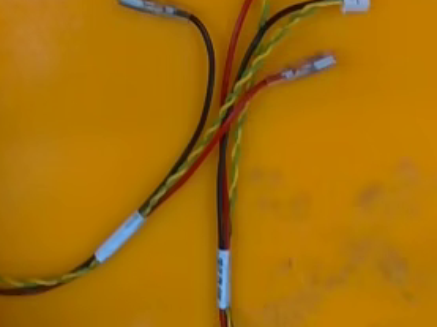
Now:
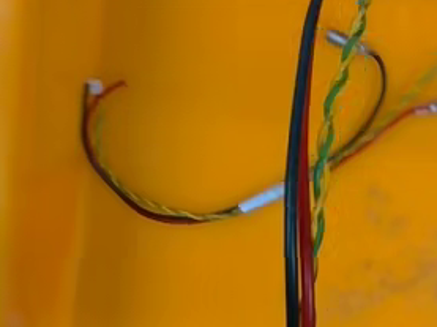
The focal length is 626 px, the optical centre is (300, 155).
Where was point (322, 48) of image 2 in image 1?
[120, 18]
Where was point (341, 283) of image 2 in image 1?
[262, 297]
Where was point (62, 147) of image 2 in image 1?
out of view
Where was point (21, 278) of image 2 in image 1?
out of view
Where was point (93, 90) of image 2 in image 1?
out of view
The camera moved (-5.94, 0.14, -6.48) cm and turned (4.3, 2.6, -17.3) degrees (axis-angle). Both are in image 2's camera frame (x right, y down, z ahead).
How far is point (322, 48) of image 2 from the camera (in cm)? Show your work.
Same point in image 1: (120, 18)
Lens distortion: small
Without the rotation = (120, 18) rotated by (-4.3, -2.6, 17.3) degrees = (135, 13)
Shift in x = 135 − 322 = -187 px
Pixels from centre = 135 − 300 = -165 px
Depth = (focal length × move right − pixels from centre × move ahead) ÷ shift = (626 × (-5.94) − (-165) × (-6.48)) ÷ (-187) = (-3718.44 − 1069.2) ÷ (-187) = -4787.64 ÷ (-187) = 25.6 cm
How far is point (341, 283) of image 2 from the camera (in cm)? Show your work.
Same point in image 1: (262, 297)
Lens distortion: small
Without the rotation = (262, 297) rotated by (-4.3, -2.6, 17.3) degrees = (184, 325)
Shift in x = 184 − 341 = -157 px
Pixels from centre = 184 − 300 = -116 px
Depth = (focal length × move right − pixels from centre × move ahead) ÷ shift = (626 × (-5.94) − (-116) × (-6.48)) ÷ (-157) = (-3718.44 − 751.68) ÷ (-157) = -4470.12 ÷ (-157) = 28.5 cm
